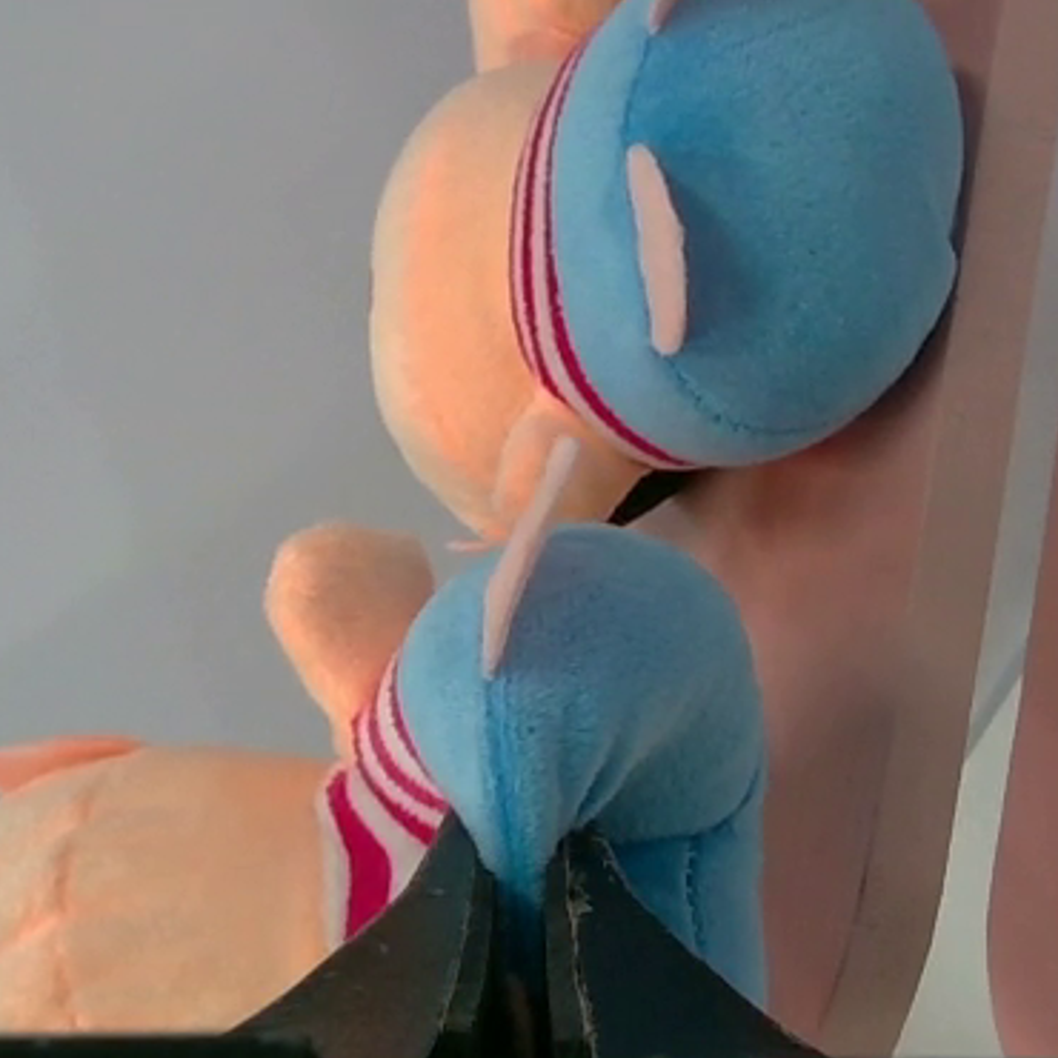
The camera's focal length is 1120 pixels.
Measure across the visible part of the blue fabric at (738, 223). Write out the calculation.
Physical span ≈ 6.8 cm
Endpoints: (553, 223), (953, 223)
Apparent span = 953 - 553 = 400 px
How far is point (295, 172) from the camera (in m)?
0.525
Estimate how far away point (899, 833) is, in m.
0.187
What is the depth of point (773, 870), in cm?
21.0
